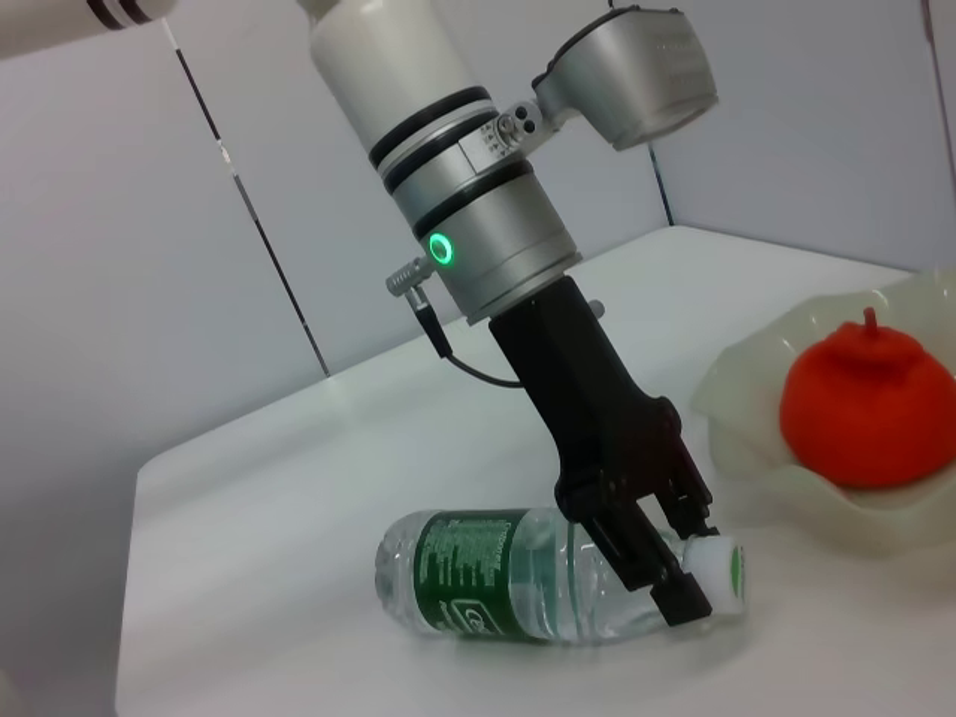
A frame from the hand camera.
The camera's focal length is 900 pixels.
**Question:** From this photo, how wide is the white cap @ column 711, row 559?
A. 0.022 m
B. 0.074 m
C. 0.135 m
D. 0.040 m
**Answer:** A.

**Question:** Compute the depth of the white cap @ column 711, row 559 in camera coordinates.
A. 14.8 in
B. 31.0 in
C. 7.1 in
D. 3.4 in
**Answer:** A.

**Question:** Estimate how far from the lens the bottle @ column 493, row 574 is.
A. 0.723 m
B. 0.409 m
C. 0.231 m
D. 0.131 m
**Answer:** B.

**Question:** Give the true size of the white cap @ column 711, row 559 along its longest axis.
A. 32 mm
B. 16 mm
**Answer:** A.

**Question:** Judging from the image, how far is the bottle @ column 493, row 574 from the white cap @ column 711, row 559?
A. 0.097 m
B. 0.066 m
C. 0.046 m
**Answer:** A.

